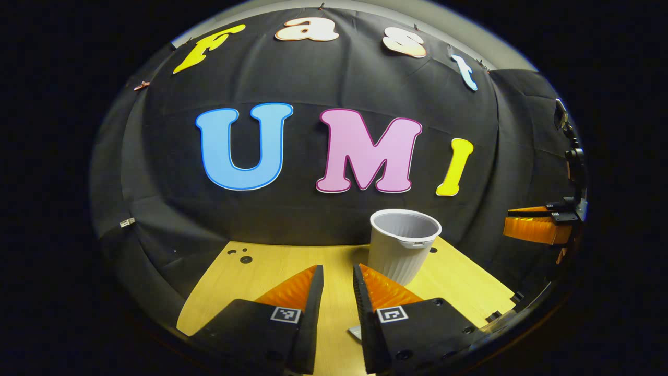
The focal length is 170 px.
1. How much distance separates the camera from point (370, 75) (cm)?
Estimated at 43.4 centimetres.
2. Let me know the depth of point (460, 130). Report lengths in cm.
Close to 53.0 centimetres.
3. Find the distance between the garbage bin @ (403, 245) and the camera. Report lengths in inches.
I'd estimate 14.1 inches.
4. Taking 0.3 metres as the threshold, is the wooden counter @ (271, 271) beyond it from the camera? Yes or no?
yes
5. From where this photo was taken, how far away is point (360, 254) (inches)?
The depth is 25.1 inches.
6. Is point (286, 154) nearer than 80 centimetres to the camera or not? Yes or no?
yes
